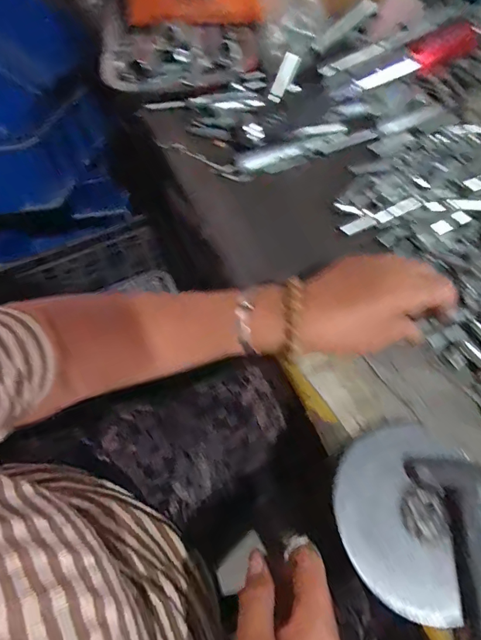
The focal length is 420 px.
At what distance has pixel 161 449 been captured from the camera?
1.489 ft

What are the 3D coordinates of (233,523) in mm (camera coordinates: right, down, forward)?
(-7, 229, 494)

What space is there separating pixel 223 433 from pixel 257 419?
0.038 metres

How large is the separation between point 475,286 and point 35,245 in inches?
43.75

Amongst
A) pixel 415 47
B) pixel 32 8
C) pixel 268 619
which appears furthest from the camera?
pixel 32 8

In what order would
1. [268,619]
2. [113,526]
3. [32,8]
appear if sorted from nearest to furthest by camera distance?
[268,619]
[113,526]
[32,8]

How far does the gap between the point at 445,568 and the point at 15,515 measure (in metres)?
0.287

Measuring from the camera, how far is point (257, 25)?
49.0 cm

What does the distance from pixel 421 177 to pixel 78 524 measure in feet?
1.434

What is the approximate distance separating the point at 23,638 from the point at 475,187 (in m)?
0.478

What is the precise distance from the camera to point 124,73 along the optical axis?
444mm

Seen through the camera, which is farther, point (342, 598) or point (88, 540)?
point (342, 598)

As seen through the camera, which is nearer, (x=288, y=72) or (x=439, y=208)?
(x=439, y=208)

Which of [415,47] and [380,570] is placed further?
[415,47]

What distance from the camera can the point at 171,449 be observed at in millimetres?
452

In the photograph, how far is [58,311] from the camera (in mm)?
332

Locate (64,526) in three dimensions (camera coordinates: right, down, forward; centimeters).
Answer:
(-11.7, 13.6, 29.2)

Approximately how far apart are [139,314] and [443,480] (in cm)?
26.4

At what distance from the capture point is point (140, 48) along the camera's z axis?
0.464 metres

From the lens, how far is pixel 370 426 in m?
0.352

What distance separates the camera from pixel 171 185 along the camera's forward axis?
38.84 inches

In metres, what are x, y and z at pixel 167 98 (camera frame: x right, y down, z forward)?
(-0.090, -0.273, 0.493)

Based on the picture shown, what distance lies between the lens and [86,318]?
0.331 m
